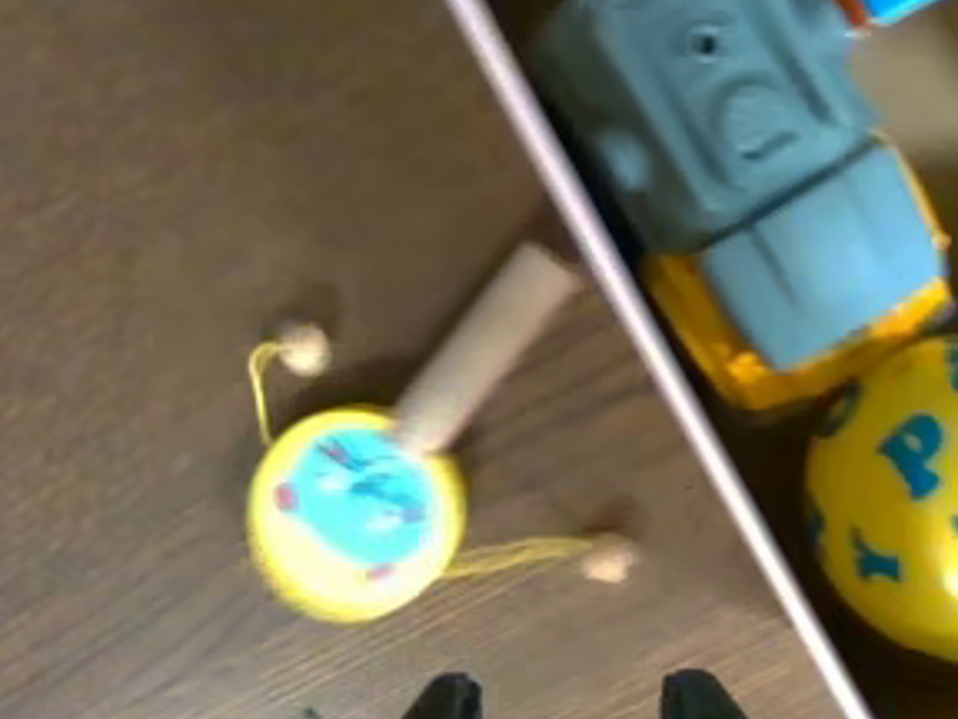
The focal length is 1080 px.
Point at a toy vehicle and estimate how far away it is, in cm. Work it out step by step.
Location: (760, 188)
Edges: (622, 218), (855, 90)
Size in the image = √((855 − 622)² + (218 − 90)²) = 266 px
True size ≈ 4.7 cm
Depth = focal length × true size ÷ size in the image = 1080 × 4.7 ÷ 266 = 19.1 cm
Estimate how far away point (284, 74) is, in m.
0.25
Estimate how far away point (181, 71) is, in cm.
25.1
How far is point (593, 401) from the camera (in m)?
0.27
